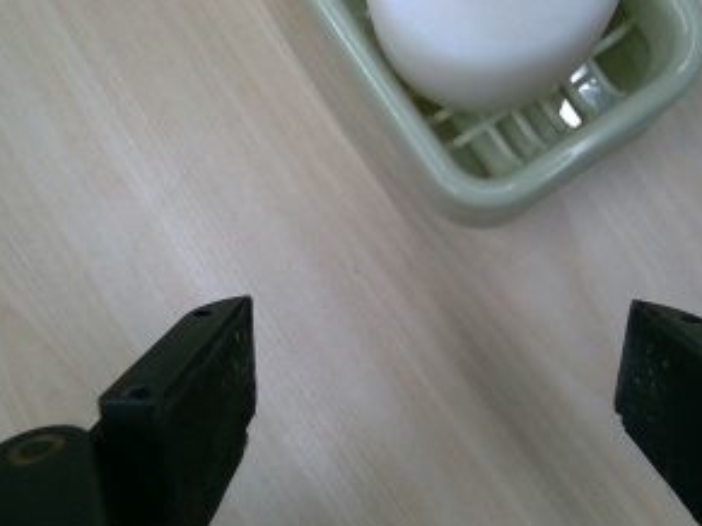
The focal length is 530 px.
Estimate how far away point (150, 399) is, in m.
0.065
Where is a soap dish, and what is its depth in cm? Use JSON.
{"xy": [490, 162], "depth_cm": 17.1}
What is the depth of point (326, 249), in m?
0.181
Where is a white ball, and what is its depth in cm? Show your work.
Pixel: (481, 54)
Edge pixels: (387, 55), (589, 55)
Size in pixels = 589 - 387 = 202 px
True size ≈ 5.1 cm
Distance from the camera = focal length · true size / size in pixels = 530 · 5.1 / 202 = 13.4 cm
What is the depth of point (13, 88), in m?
0.191
